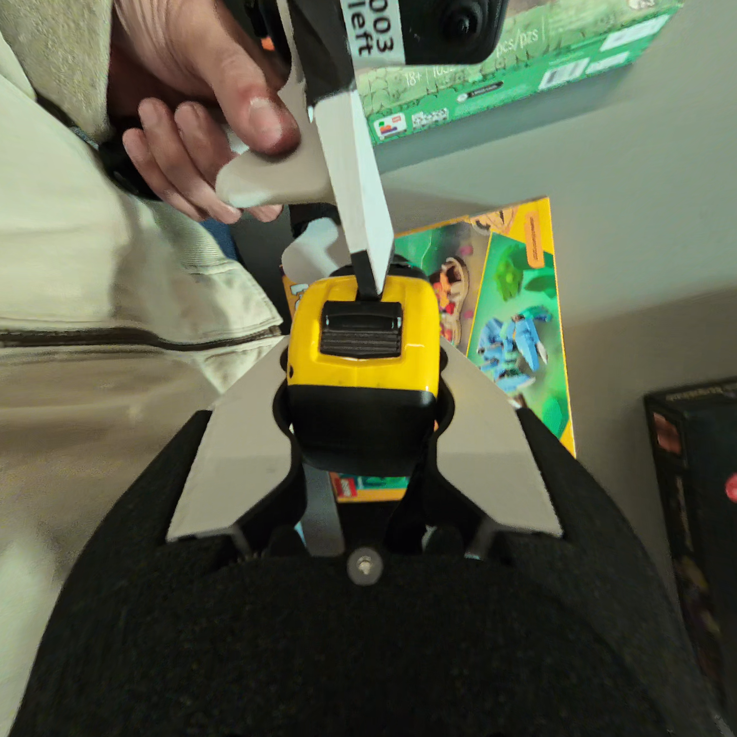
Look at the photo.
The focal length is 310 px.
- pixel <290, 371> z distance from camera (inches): 3.8
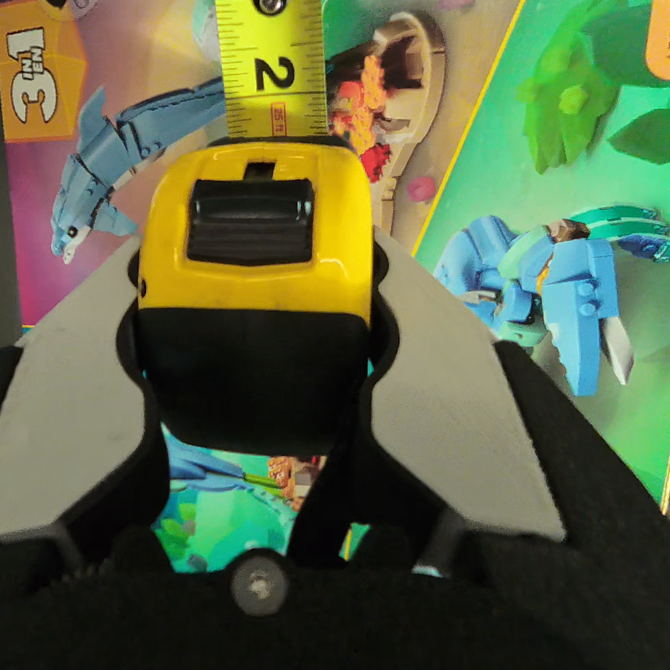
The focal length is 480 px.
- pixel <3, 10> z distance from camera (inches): 6.7
